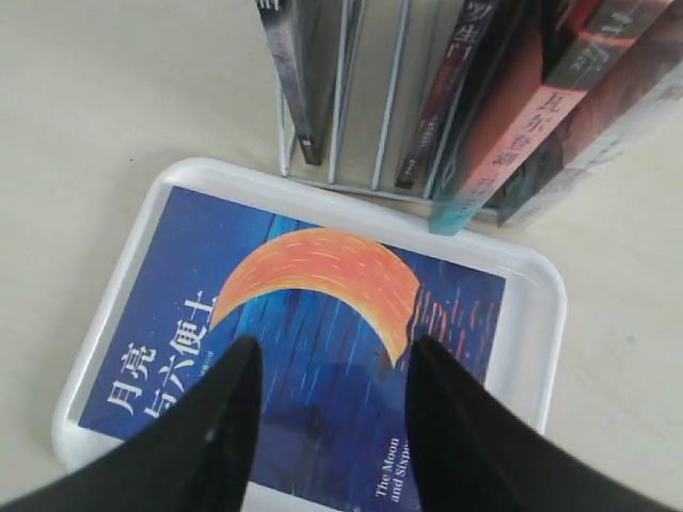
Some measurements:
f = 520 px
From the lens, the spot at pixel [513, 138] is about 212 millimeters away.
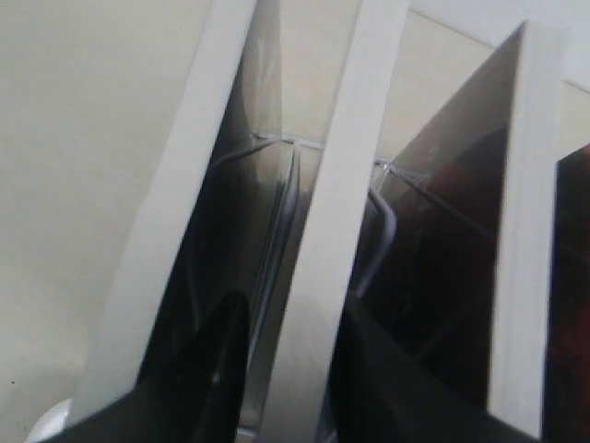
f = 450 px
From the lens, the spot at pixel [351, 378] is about 94 millimeters away.
